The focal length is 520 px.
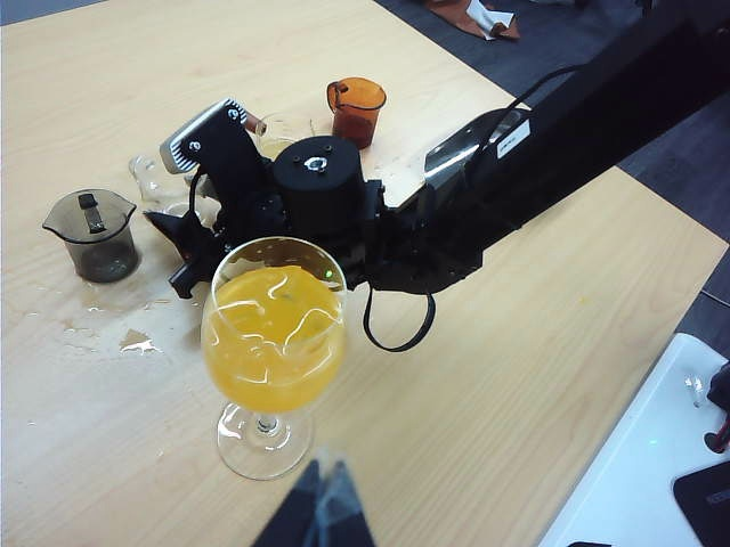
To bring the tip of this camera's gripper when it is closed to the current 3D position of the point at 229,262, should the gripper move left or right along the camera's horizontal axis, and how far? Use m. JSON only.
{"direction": "left", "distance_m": 0.068}

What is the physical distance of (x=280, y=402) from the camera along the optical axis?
270mm

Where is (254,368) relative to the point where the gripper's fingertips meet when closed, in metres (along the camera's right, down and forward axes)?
(-0.049, 0.008, 0.159)

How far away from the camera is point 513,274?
55.4 centimetres

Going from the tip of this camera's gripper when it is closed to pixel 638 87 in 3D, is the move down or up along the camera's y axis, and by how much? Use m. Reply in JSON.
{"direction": "up", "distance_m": 0.123}

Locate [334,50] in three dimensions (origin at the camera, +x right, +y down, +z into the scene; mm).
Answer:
(-57, -320, 741)

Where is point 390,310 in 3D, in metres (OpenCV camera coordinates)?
(0.015, 0.034, 0.498)

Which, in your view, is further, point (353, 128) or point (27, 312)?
point (353, 128)

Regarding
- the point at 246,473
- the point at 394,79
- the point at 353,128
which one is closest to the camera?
the point at 246,473

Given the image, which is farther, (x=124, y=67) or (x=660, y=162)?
(x=660, y=162)

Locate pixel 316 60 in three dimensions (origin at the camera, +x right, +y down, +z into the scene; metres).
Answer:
(-0.080, -0.296, 0.716)

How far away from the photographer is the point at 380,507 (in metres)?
0.39

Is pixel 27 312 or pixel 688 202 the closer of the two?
pixel 27 312

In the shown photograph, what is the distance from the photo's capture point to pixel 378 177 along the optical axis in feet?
1.98

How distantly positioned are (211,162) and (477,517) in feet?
1.11

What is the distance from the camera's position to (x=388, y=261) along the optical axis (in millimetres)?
378

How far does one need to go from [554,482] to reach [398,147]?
410 mm

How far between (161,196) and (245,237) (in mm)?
148

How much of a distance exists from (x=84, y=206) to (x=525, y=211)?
365 millimetres

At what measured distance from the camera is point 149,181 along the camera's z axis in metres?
0.52

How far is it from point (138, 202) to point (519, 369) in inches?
15.92

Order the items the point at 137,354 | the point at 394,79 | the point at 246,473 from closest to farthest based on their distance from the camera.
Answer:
the point at 246,473, the point at 137,354, the point at 394,79

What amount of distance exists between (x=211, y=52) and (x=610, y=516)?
0.68 meters

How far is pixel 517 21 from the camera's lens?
2640 millimetres

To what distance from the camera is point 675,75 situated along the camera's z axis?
22.9 centimetres

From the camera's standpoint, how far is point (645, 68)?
23.1 cm

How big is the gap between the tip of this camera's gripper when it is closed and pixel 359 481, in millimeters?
327
